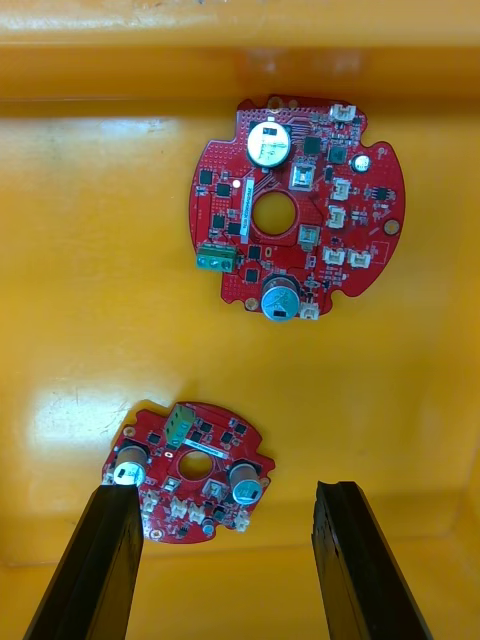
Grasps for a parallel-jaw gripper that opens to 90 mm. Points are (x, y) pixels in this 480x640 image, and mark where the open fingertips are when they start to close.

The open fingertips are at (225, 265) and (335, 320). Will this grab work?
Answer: No

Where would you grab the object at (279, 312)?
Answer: [[238, 299], [323, 293]]

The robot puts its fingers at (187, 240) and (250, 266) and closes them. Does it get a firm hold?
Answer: Yes

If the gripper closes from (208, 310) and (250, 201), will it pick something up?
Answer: Yes

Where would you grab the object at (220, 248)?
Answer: [[216, 289], [222, 220]]

